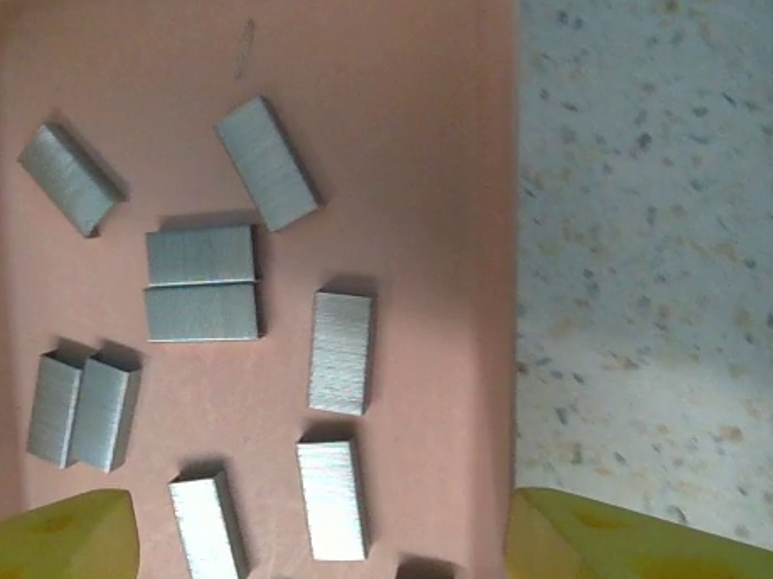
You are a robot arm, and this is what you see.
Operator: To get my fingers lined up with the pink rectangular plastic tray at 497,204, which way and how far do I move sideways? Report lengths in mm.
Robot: Around 35 mm right.
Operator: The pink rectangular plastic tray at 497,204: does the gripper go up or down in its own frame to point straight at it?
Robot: Move the gripper up.
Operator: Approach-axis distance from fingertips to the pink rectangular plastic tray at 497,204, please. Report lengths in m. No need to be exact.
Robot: Around 0.05 m forward.
